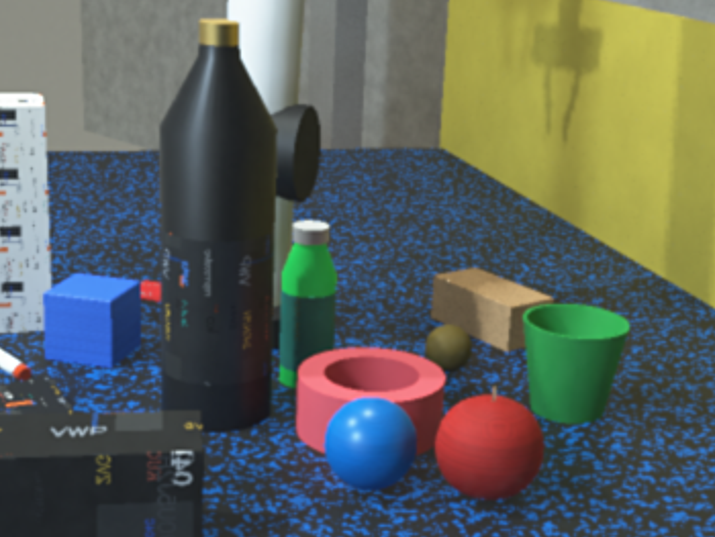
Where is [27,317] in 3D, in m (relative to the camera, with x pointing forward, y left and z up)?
(1.183, 0.304, -0.046)

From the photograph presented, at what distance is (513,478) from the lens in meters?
0.86

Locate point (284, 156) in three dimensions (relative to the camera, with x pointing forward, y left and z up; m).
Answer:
(1.112, 0.063, 0.098)

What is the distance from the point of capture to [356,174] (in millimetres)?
1897

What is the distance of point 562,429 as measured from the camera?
1.02m

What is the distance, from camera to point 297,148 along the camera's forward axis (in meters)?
1.12

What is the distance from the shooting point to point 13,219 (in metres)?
1.15

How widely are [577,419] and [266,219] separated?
1.003 ft

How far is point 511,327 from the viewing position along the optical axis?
118.1 centimetres

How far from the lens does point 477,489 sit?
86.7 centimetres

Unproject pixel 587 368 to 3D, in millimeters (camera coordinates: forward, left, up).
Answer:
(1007, -186, -81)

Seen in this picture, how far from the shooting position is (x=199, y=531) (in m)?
0.80

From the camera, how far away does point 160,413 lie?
83.4 centimetres
